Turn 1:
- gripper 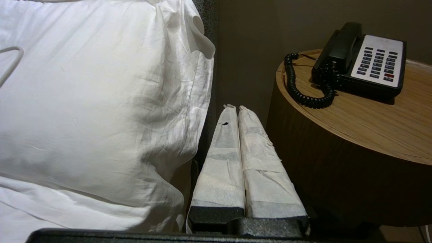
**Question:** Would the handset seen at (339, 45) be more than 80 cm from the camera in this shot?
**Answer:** no

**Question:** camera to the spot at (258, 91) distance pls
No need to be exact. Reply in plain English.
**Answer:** The camera is separated from the spot at (258, 91) by 80 cm.

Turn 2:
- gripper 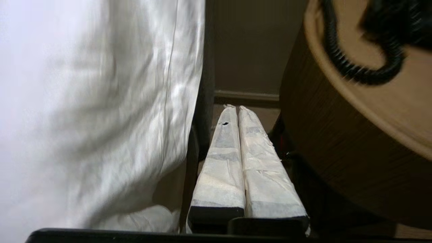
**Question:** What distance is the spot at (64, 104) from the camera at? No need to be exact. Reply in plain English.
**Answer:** Measured from the camera, the spot at (64, 104) is 15 cm away.

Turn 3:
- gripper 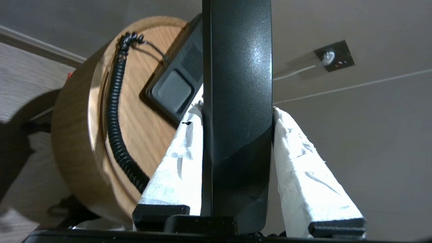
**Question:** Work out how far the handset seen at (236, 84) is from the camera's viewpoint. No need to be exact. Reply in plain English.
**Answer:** The image puts the handset seen at (236, 84) at a depth of 10 cm.

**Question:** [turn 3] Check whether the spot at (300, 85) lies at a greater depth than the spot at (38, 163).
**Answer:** yes

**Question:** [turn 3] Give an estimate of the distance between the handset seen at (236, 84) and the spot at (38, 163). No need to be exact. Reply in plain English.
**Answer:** The direct distance between the handset seen at (236, 84) and the spot at (38, 163) works out to 82 cm.

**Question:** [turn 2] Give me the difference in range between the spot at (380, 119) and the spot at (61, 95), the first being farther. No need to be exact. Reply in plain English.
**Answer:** From the camera, the spot at (380, 119) is more distant than the spot at (61, 95) by 7 cm.

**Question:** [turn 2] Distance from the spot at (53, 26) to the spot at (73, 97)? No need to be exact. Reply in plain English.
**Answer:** The Euclidean distance from the spot at (73, 97) to the spot at (53, 26) measures 5 cm.

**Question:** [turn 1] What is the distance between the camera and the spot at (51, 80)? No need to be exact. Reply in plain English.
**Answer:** The depth of the spot at (51, 80) is 28 cm.

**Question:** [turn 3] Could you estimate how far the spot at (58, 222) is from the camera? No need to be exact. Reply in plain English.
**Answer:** The spot at (58, 222) appears at a camera distance of 71 cm.

